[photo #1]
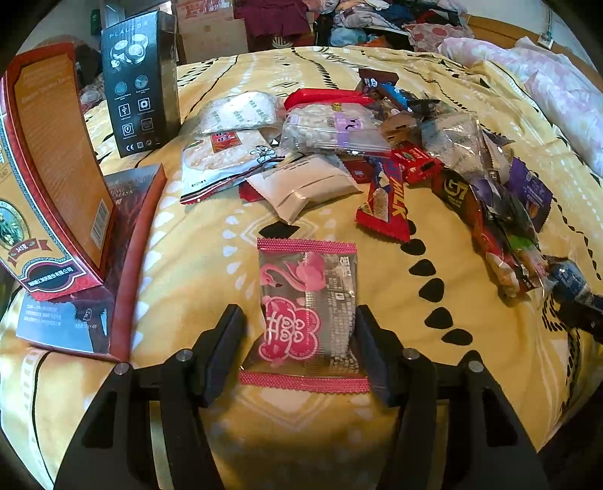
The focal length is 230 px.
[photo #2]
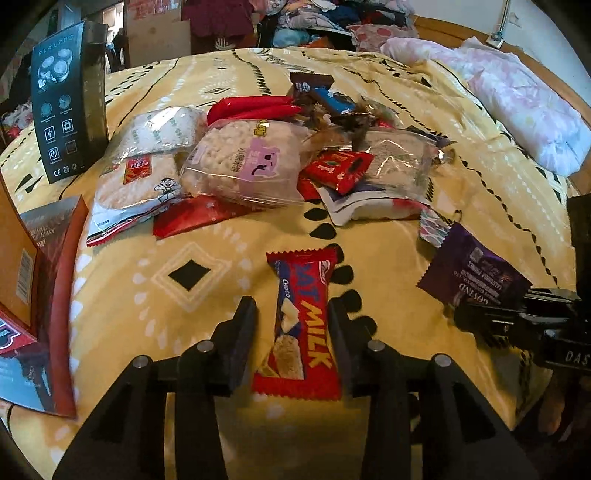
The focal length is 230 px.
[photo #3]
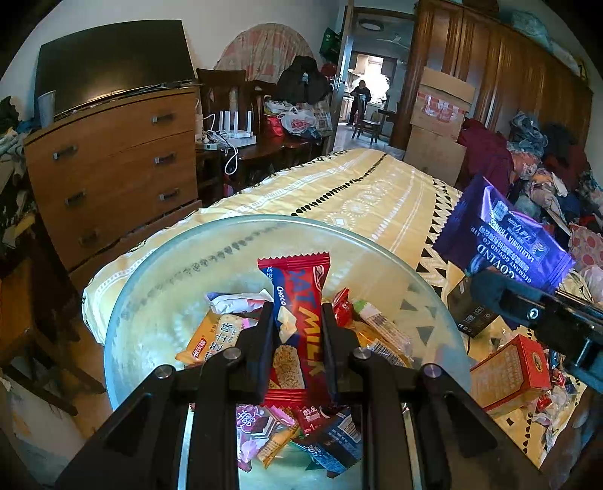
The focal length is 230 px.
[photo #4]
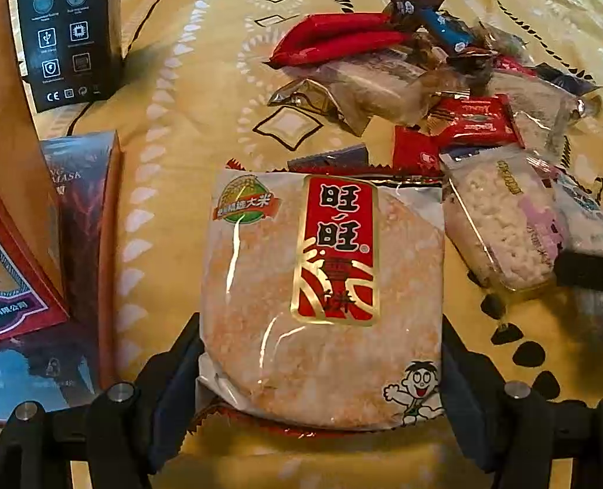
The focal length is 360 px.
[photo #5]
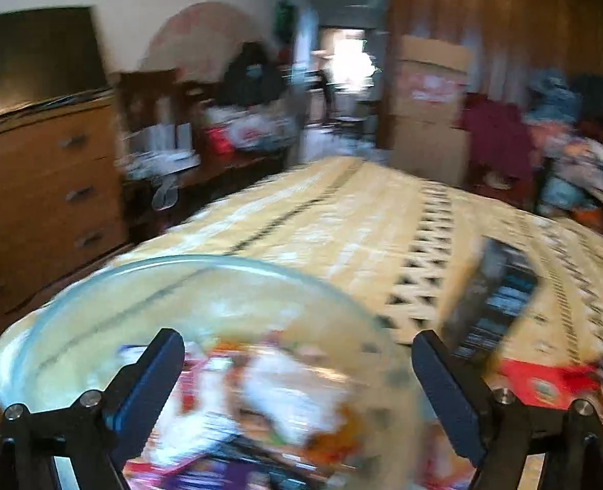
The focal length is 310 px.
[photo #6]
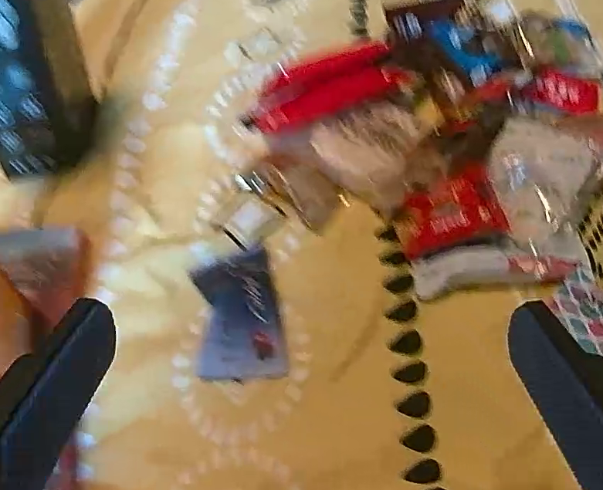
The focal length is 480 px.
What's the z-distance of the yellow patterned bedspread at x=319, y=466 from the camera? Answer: Roughly 21.6cm from the viewpoint.
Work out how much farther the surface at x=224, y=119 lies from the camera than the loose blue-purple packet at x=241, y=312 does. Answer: About 8.4cm.
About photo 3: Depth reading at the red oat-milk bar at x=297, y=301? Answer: It's 10.4cm away.
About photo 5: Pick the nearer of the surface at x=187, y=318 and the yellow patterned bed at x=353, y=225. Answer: The surface at x=187, y=318 is closest.
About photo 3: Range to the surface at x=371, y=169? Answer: It's 92.2cm away.
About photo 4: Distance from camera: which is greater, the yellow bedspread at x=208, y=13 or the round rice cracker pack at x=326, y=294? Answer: The yellow bedspread is further away.
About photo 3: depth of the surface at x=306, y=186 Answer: Roughly 65.2cm from the viewpoint.
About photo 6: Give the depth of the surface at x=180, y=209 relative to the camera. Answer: Around 31.0cm.
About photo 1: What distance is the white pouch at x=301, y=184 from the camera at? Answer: 15.3cm, roughly.
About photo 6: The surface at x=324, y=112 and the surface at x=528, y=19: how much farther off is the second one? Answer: Around 5.1cm, I think.
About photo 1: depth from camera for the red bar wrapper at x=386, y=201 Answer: Around 14.9cm.
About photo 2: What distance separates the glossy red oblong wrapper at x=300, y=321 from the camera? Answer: 10.5cm or so.
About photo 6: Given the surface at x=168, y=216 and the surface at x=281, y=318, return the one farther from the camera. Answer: The surface at x=168, y=216.
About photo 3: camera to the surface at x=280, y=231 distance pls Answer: 32.0cm, roughly.
